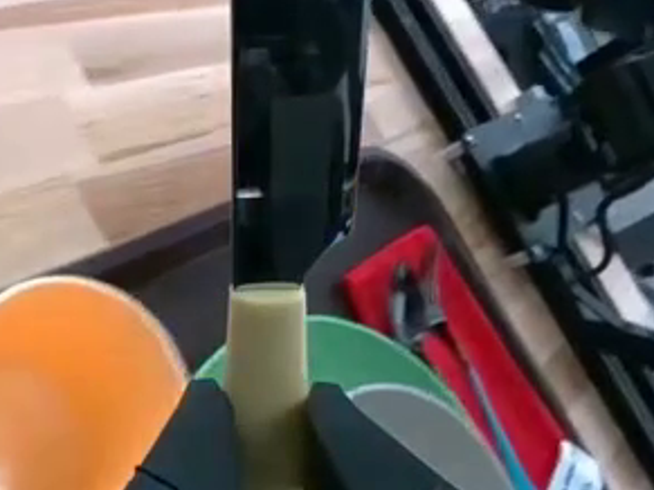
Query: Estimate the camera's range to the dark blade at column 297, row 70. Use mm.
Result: 96 mm
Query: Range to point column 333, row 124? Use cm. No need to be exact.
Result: 10 cm
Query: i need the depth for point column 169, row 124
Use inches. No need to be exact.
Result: 17 in
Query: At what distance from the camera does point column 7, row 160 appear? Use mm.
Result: 353 mm
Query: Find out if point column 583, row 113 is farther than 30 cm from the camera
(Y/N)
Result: Y
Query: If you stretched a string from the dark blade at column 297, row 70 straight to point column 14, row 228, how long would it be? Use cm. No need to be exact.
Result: 29 cm
